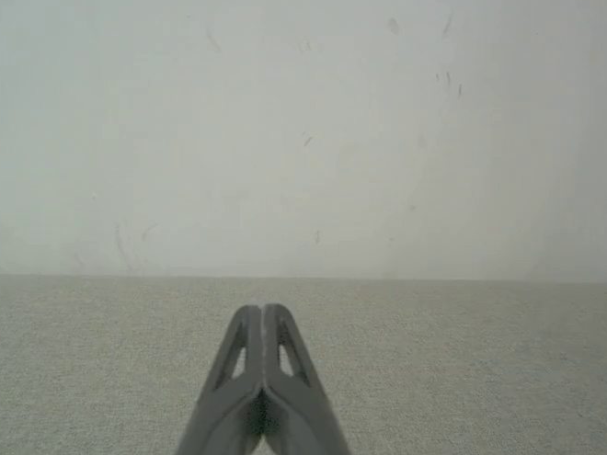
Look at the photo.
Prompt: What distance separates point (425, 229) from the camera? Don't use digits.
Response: Sixty-four centimetres.

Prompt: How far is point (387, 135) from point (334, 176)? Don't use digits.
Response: Eight centimetres.

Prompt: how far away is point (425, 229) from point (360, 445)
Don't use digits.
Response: Forty-two centimetres.

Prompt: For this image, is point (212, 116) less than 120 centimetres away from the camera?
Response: Yes.

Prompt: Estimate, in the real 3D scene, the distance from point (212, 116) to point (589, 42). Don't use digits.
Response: Forty-six centimetres.

